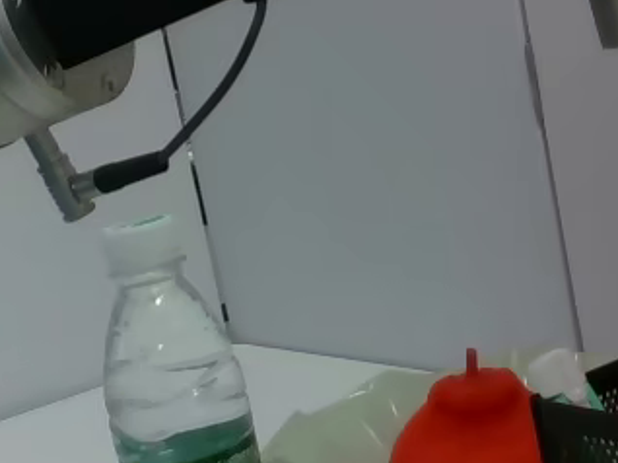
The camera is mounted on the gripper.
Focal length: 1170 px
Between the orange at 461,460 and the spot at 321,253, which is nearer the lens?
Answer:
The orange at 461,460 is closer to the camera.
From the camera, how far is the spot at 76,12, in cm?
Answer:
About 34.8 centimeters.
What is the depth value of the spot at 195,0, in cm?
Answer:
34.2 centimeters.
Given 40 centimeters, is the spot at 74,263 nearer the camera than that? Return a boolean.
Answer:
False
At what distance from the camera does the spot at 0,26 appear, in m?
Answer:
That's 0.344 meters.
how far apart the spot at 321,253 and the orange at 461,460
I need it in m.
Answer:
Approximately 0.395 meters.
